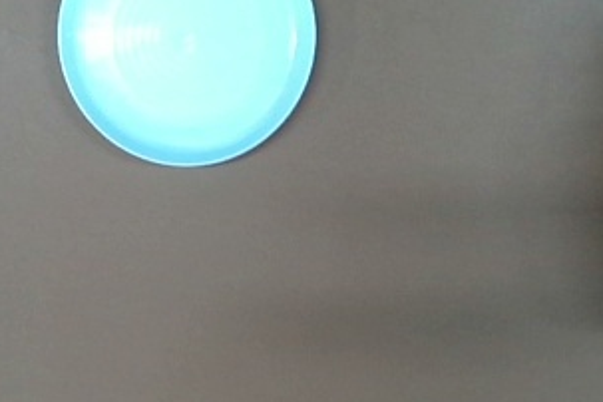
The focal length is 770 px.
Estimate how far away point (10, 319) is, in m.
0.610
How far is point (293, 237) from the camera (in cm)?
59.5
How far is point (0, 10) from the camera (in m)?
0.573
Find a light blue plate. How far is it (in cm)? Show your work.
Location: (186, 10)
Endpoints: (58, 34), (315, 34)
Size in pixels = 315 - 58 = 257 px
True size: about 18.6 cm
Distance from the camera = focal length * true size / size in pixels = 770 * 18.6 / 257 = 55.7 cm
